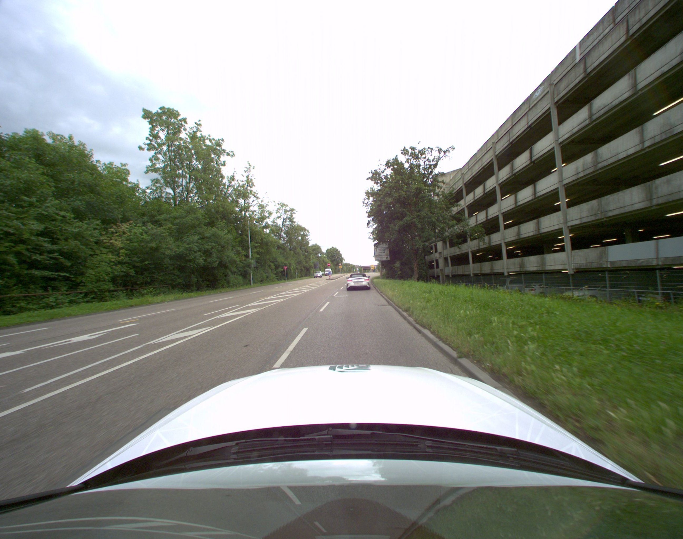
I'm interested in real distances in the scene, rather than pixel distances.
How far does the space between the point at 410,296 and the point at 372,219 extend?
57.6 ft

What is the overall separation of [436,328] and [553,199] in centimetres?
2274

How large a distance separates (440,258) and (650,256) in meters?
31.2

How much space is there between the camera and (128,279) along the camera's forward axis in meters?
16.5

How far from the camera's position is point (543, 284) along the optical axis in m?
20.4

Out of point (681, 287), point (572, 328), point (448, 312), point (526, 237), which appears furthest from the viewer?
point (526, 237)

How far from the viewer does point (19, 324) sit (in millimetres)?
9404

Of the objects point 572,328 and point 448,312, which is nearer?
point 572,328

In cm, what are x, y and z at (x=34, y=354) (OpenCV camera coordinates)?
(-651, 179, 534)

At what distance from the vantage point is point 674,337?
354cm

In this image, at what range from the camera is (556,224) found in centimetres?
1831

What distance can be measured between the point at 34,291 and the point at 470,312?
1816 cm

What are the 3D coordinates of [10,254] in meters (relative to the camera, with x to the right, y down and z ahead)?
(-13.99, -0.57, 10.66)

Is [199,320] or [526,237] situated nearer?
[199,320]

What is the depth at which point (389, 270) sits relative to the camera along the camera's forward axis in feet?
122

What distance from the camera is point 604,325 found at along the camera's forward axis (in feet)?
14.8

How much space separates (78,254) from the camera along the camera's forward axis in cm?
1327

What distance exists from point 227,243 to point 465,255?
108 feet

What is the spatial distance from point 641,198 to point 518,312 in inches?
538

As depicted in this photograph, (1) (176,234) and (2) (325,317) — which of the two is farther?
(1) (176,234)

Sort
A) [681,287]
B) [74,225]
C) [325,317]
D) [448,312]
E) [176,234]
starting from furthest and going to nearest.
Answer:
[176,234] > [74,225] > [681,287] > [325,317] > [448,312]

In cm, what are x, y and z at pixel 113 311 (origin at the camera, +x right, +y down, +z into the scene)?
(-1184, 217, 1300)

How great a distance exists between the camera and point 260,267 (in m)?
38.0
